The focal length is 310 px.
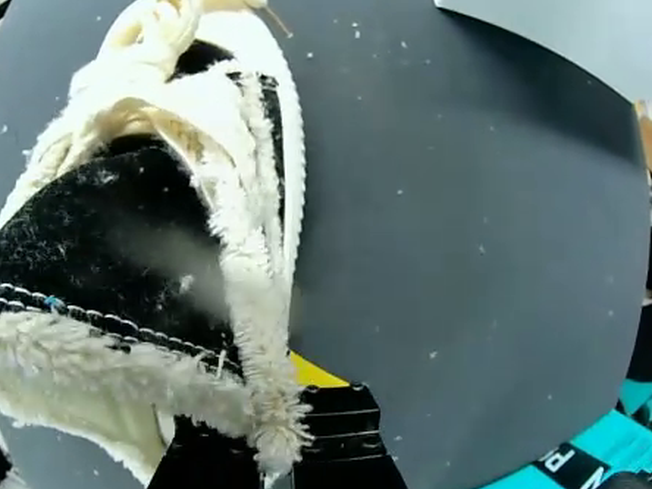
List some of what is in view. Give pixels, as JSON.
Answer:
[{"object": "shoe", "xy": [149, 235]}]

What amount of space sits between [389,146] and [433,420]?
16.8 centimetres

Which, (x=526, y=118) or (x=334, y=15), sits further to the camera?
(x=526, y=118)

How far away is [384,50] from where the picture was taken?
15.3 centimetres

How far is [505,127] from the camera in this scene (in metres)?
0.166

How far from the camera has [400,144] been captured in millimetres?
156

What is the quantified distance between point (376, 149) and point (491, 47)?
12.8 cm

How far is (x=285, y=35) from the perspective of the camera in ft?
0.476

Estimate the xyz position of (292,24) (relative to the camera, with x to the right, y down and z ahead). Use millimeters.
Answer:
(-14, -126, 145)

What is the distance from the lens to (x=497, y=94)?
16.4 cm

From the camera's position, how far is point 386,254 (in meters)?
0.158

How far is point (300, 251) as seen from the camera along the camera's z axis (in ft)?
0.496

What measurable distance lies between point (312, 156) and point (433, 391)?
153 millimetres

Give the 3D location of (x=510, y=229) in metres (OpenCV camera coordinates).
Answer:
(0.115, -0.009, 0.169)

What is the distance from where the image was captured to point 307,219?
0.496ft

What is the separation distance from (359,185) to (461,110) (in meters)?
0.083
